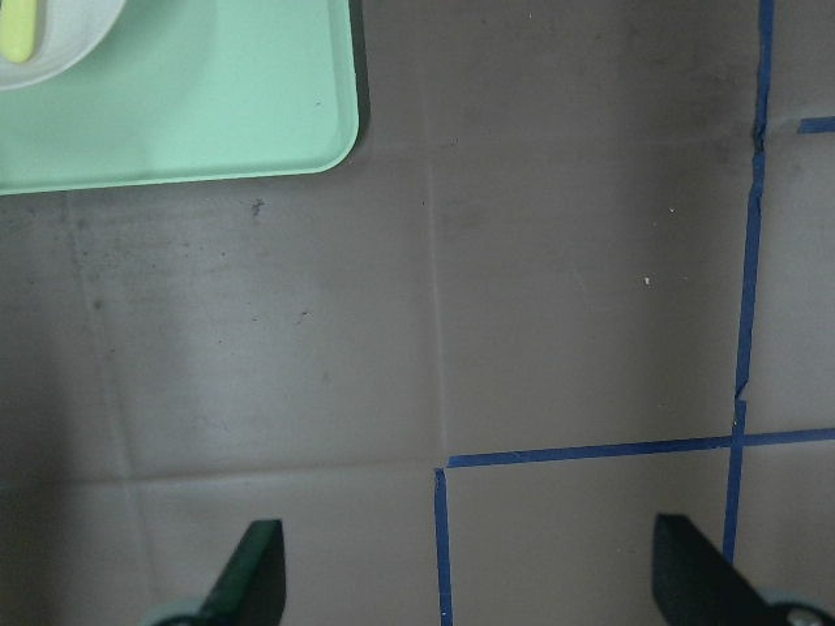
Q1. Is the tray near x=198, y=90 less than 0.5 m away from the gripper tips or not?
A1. Yes

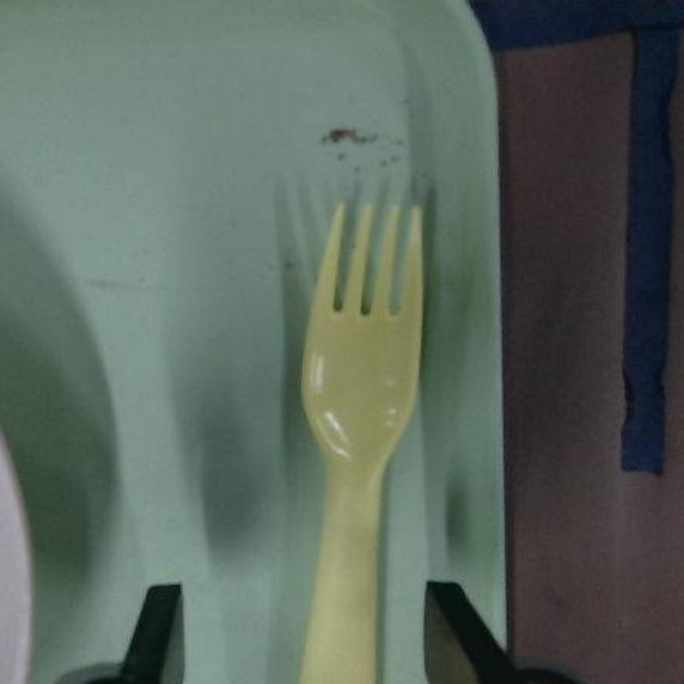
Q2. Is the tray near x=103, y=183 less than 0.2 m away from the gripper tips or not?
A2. Yes

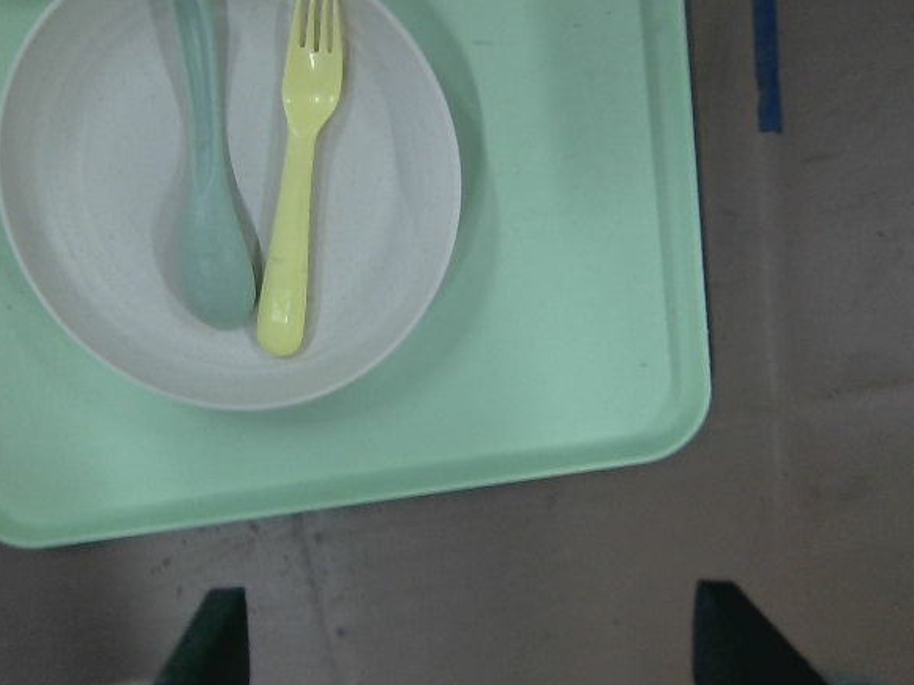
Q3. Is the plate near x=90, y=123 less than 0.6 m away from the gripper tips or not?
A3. Yes

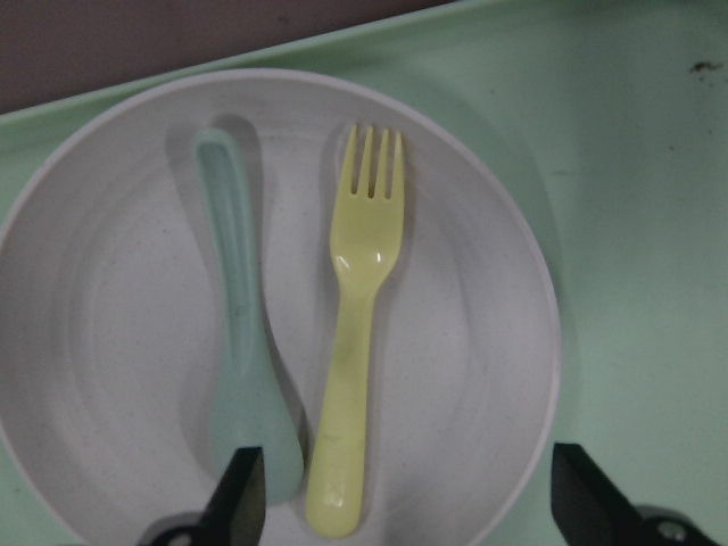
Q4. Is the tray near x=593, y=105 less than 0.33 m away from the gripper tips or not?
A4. Yes

